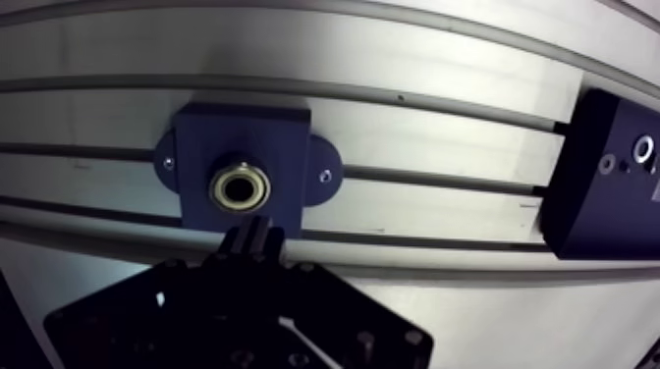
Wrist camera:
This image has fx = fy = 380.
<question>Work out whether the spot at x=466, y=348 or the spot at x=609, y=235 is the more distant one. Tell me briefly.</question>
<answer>the spot at x=466, y=348</answer>
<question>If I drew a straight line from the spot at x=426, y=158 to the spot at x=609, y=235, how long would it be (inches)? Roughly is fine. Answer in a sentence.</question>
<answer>They're about 8 inches apart.</answer>
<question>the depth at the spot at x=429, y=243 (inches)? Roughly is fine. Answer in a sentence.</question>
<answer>I'd estimate 11 inches.</answer>
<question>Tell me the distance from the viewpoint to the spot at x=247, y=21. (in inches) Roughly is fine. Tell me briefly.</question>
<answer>Around 7 inches.</answer>
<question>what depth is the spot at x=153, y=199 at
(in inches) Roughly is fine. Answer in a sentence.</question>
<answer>Its depth is about 10 inches.</answer>
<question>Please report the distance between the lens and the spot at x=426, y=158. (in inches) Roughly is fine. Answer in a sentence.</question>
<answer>It's 9 inches away.</answer>
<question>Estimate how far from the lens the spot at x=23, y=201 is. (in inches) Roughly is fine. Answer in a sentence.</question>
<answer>I'd say 10 inches.</answer>
